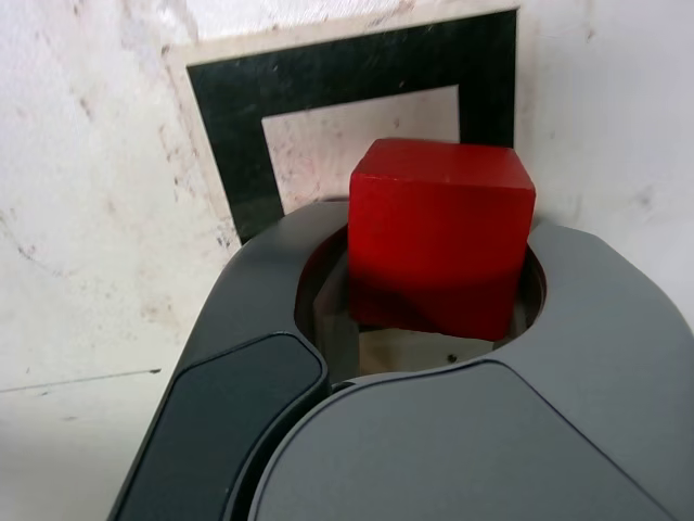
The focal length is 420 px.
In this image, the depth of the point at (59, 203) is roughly 14.2 centimeters.
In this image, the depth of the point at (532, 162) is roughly 14.1 centimeters.
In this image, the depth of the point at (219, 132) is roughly 13.3 centimeters.
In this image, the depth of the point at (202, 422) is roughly 6.3 centimeters.
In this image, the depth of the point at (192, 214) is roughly 14.6 centimeters.
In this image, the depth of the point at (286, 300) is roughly 8.3 centimeters.
